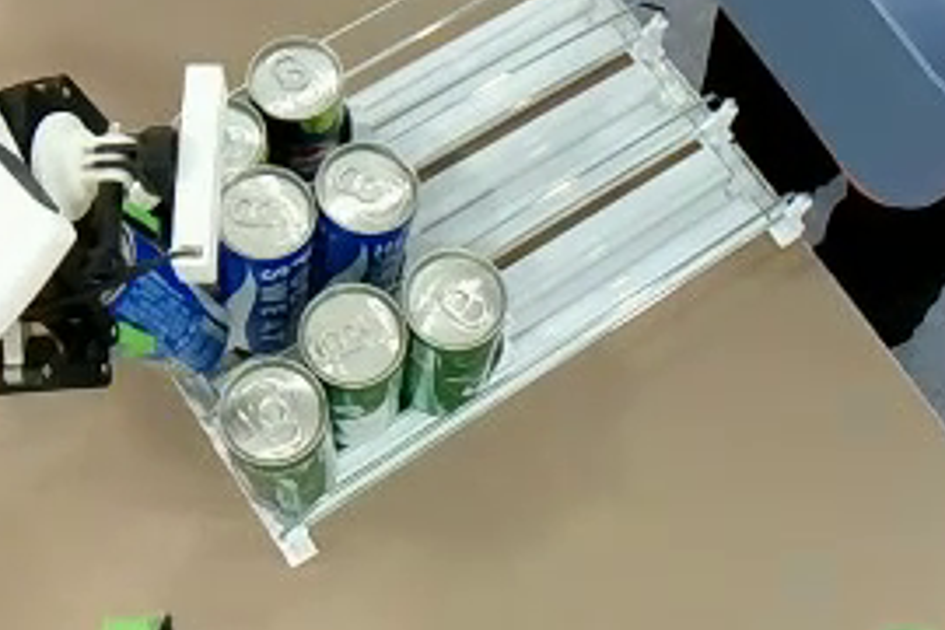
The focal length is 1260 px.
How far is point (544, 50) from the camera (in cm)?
81.2
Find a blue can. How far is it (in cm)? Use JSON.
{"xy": [365, 187], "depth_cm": 61.9}
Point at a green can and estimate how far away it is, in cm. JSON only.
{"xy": [456, 299], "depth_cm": 60.5}
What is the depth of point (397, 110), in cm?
78.8
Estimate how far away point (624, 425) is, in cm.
73.6
